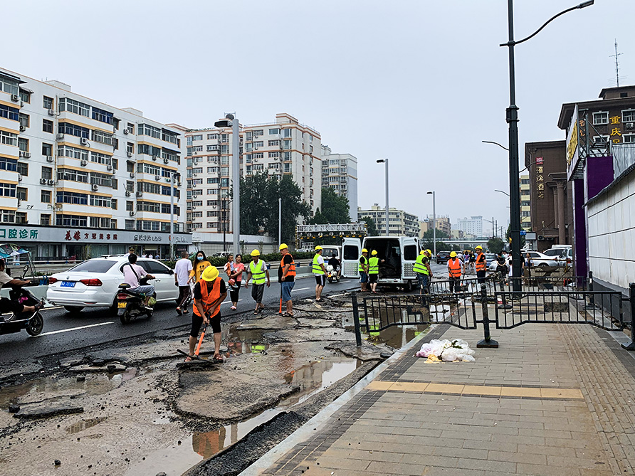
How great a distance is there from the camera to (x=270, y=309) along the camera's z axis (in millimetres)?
15480

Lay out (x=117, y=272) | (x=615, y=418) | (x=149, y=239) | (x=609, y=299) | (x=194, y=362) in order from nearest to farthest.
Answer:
(x=615, y=418) < (x=194, y=362) < (x=609, y=299) < (x=117, y=272) < (x=149, y=239)

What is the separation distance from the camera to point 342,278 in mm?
30980

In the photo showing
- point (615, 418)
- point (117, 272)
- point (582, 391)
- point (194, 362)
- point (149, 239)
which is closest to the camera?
point (615, 418)

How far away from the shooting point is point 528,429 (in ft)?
15.6

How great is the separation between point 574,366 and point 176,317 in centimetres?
946

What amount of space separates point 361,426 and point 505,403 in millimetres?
1673

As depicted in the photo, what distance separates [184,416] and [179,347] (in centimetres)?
395

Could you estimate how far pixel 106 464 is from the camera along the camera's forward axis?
450cm

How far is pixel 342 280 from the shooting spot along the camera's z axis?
2972 cm

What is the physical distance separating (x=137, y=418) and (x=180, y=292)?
9.04m

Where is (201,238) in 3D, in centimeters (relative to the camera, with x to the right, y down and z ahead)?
(-1456, 9, 6946)

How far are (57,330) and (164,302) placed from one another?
5795 mm

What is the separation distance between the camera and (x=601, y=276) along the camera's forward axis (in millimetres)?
13599

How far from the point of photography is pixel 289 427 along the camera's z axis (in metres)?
5.43

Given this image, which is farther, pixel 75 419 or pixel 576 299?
pixel 576 299

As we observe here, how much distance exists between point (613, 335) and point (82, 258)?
51382 mm

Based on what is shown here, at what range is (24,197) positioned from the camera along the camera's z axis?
50.4m

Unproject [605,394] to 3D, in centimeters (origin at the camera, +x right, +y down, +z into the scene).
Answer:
(308, 167, 582)

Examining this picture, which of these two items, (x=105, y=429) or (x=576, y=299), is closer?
(x=105, y=429)

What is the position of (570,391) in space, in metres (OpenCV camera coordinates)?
(2.79, 1.69, 6.00)

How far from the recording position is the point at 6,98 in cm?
4764

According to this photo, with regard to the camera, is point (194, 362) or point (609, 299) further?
point (609, 299)
